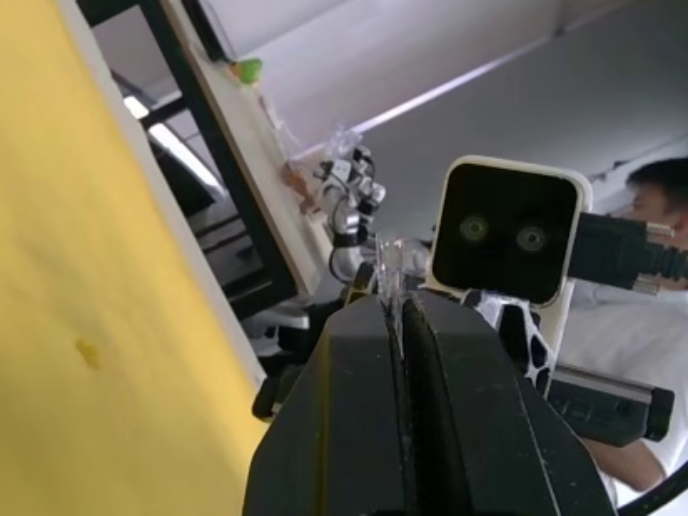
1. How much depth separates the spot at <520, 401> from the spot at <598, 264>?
About 5.4 in further away.
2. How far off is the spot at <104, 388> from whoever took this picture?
Its depth is about 13.6 in.
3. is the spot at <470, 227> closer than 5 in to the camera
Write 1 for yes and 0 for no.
0
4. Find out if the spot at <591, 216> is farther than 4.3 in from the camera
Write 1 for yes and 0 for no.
1
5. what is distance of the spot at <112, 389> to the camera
I'd estimate 13.9 in.
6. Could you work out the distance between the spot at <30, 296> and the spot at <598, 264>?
Approximately 10.3 in.
